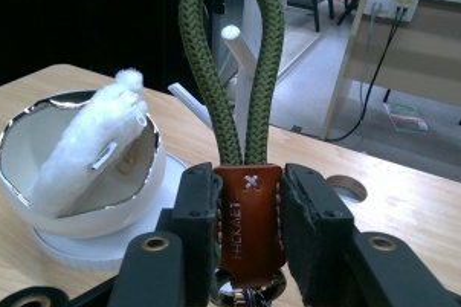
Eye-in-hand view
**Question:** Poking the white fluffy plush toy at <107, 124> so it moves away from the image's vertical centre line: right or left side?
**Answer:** right

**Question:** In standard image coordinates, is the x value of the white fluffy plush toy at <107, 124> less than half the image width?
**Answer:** yes

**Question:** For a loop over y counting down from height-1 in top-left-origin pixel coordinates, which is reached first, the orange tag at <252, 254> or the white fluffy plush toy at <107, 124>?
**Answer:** the orange tag

